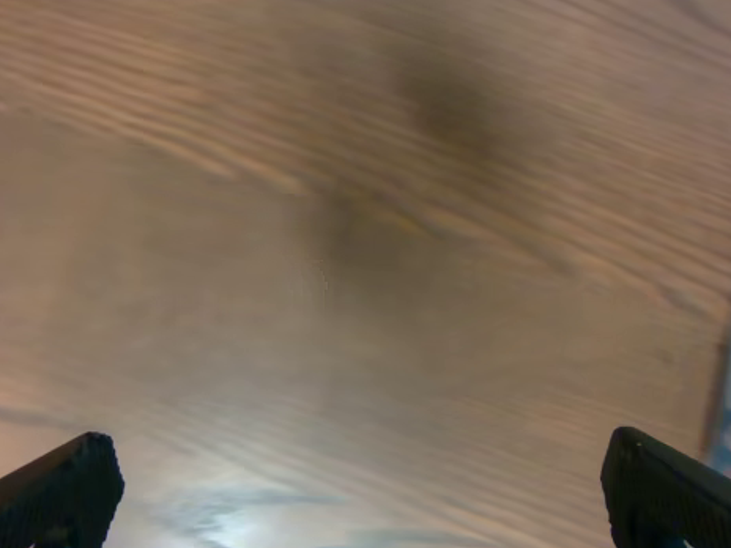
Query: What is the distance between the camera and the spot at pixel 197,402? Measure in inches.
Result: 12.6 inches
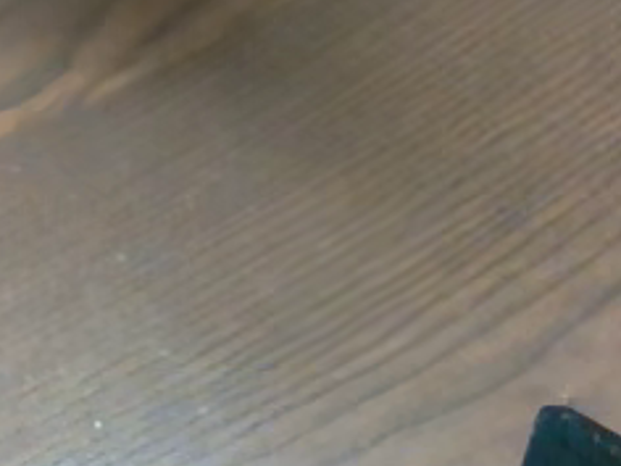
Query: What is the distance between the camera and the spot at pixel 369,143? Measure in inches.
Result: 13.5 inches
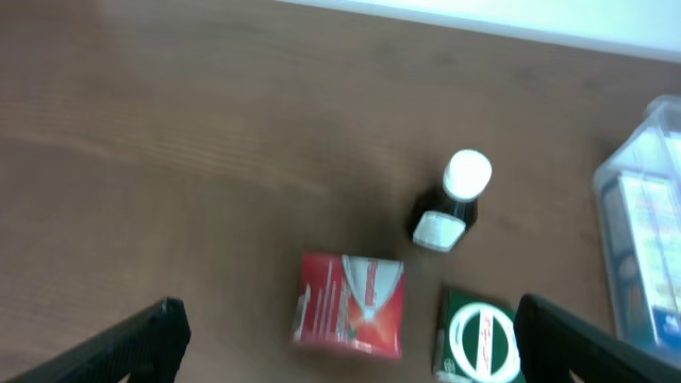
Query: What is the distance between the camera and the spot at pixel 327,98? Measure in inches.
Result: 16.6 inches
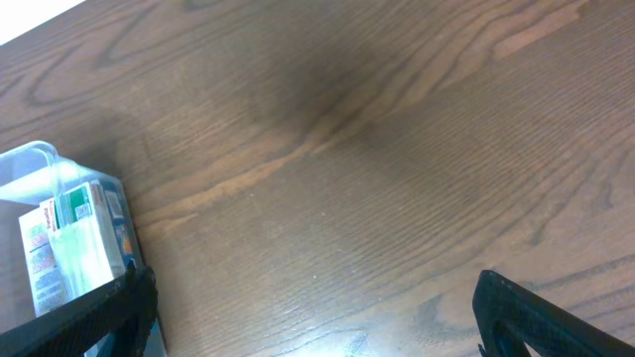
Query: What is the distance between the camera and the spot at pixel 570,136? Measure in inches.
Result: 12.4 inches
